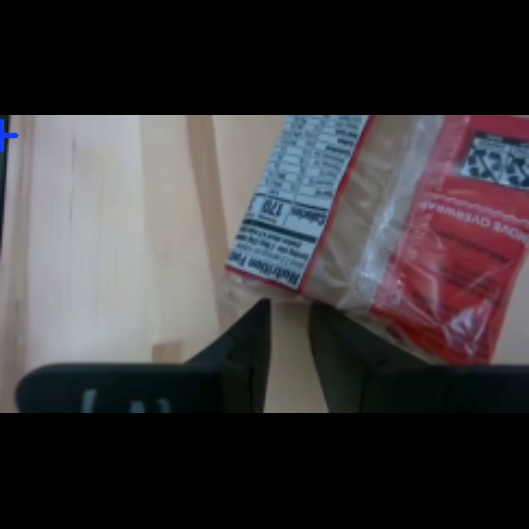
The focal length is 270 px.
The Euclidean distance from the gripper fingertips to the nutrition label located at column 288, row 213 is 4.2 centimetres.
